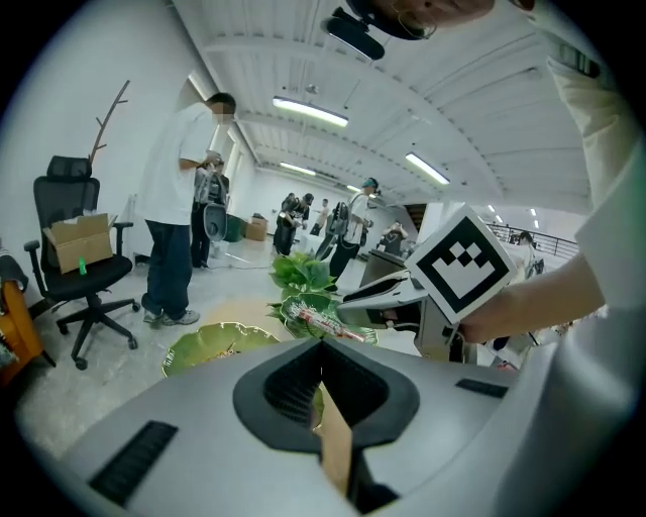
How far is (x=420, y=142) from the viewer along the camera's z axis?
2100 millimetres

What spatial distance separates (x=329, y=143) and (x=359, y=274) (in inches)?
122.68

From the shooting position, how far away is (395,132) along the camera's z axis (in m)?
2.108

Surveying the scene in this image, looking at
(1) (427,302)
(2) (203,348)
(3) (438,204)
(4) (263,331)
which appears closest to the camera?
(1) (427,302)

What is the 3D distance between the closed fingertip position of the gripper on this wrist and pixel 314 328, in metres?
0.134

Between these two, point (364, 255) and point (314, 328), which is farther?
point (364, 255)

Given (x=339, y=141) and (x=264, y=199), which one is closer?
(x=339, y=141)

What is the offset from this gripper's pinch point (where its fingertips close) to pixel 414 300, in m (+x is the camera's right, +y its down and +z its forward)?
(0.069, -0.020, 0.003)

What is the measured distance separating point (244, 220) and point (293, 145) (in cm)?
241.5

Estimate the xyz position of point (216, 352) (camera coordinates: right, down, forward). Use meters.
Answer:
(-0.182, 0.162, 0.211)

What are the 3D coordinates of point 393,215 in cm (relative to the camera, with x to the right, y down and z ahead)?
(266.0, -164.5, 522.8)

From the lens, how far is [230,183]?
3689mm

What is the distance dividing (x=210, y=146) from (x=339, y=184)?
4.022 m

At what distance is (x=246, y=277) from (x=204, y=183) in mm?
1284

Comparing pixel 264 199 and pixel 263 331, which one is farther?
pixel 264 199

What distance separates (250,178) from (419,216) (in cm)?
605.2

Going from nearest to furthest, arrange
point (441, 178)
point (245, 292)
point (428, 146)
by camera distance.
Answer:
point (245, 292) < point (428, 146) < point (441, 178)

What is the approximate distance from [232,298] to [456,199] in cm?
525.1

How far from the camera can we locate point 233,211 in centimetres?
417.9

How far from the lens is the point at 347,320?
0.189 meters

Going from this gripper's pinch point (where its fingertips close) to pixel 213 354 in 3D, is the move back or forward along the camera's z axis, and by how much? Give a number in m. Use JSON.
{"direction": "forward", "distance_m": 0.093}

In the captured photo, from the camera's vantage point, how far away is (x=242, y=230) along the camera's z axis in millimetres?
3729

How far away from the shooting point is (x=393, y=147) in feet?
8.469

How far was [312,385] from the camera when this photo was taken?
8.4 centimetres

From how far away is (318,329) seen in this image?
0.228 meters

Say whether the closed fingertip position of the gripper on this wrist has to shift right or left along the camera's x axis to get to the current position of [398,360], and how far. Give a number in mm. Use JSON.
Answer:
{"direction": "right", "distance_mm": 29}

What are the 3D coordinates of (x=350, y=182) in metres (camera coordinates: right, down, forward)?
(1.026, -2.705, 4.921)
